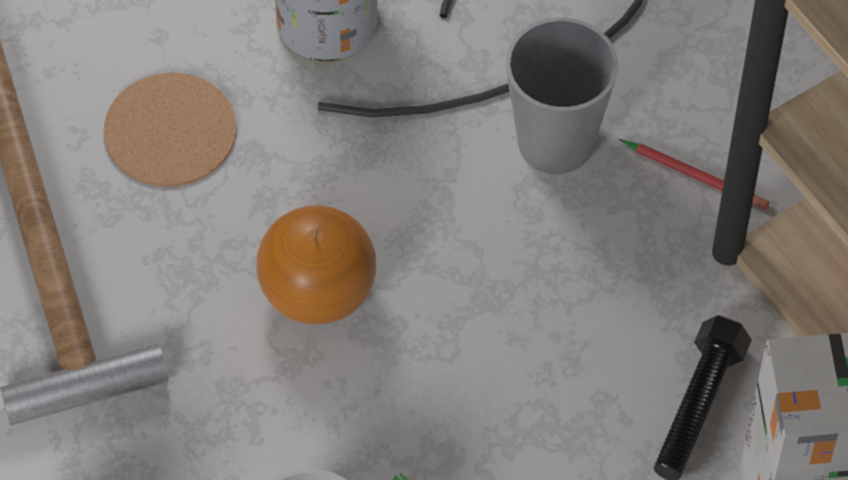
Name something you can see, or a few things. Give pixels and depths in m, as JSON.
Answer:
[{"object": "pen", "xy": [687, 169], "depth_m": 2.154}, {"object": "coaster", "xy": [170, 129], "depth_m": 2.172}]

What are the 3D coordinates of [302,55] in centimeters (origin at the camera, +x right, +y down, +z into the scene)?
(-8.8, -13.3, 220.2)

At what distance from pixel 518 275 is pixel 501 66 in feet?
0.573

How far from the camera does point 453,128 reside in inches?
85.77

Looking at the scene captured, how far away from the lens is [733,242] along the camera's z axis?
209.5 cm

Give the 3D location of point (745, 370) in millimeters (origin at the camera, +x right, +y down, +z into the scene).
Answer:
(219, 89, 2080)

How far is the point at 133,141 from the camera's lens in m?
2.167

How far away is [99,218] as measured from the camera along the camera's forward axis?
2139 millimetres

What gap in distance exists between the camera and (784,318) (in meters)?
2.098

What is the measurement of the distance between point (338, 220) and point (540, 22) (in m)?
0.200

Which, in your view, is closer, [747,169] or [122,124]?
[747,169]

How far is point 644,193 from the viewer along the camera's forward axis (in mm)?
2152

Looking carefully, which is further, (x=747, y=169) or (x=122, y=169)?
(x=122, y=169)

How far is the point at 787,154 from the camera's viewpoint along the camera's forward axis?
1971mm

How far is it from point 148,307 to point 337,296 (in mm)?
144

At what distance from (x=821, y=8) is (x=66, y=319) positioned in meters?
0.567

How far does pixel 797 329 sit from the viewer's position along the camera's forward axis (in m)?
2.087

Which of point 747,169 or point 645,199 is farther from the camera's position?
point 645,199
